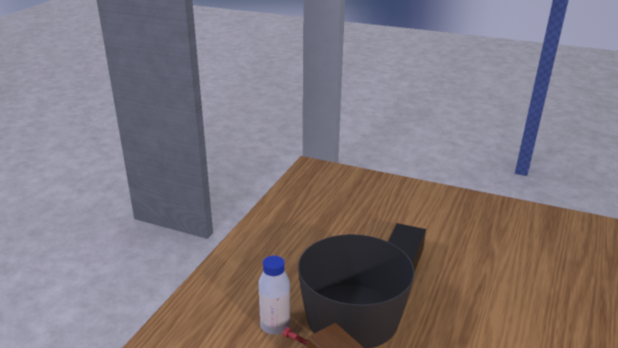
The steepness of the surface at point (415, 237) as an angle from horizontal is 0 degrees.
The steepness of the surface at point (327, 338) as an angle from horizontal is 0 degrees.
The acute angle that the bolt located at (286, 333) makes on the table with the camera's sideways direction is 36 degrees.
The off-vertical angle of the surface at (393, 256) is 6 degrees.
